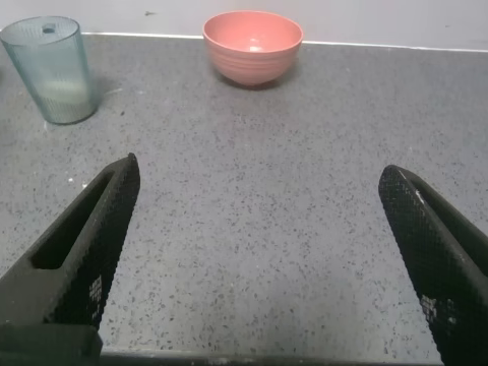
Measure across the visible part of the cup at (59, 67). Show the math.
True size ≈ 7.6 cm
Opposite edges: (22, 80), (87, 59)
Size in pixels = √((87 - 22)² + (80 - 59)²) = 68 px
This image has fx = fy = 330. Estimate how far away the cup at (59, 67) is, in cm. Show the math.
Depth = focal length × true size / size in pixels = 330 × 7.6 / 68 = 36.9 cm
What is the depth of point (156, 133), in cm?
41.9
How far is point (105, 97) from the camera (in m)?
0.473
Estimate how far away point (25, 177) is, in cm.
36.0
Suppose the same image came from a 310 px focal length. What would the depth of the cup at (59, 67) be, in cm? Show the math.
Depth = focal length × true size / size in pixels = 310 × 7.6 / 68 = 34.6 cm
